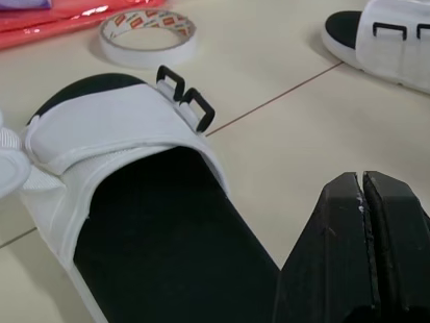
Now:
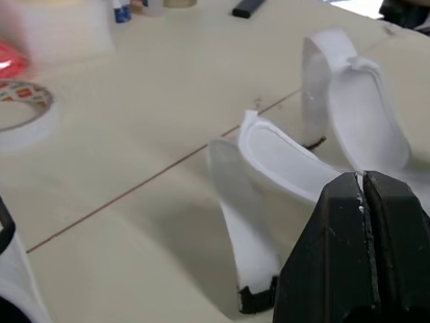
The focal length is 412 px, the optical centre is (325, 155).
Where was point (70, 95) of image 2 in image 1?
[203, 25]
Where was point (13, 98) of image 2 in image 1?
[159, 25]
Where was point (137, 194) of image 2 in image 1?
[271, 109]
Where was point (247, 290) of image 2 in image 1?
hidden
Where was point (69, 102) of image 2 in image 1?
[203, 31]
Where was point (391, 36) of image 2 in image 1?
out of view
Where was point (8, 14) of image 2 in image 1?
out of view
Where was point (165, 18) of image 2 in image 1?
out of view
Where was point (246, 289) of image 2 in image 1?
hidden
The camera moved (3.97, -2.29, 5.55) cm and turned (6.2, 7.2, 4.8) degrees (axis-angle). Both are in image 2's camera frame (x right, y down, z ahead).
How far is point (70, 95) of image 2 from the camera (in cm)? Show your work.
Match in image 1: (203, 25)
Lens distortion: too large to triangulate
Depth by eye ≈ 37.0 cm
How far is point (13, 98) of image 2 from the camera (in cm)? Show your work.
Match in image 1: (159, 25)
Lens distortion: too large to triangulate
Depth by eye ≈ 34.3 cm
